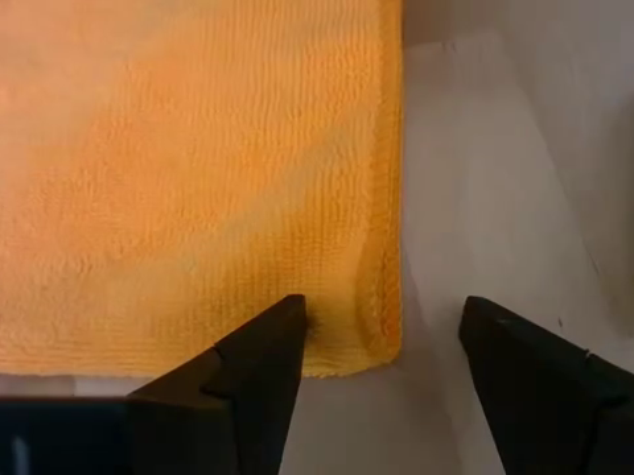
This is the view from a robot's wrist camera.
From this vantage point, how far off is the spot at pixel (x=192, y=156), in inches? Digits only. 4.9
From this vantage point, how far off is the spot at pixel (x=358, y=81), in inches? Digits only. 4.6
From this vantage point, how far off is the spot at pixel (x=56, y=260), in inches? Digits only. 4.8
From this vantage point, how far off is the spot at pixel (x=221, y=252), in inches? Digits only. 4.5
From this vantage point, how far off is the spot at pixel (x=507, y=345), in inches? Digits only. 3.1
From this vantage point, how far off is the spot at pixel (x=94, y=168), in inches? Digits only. 5.1
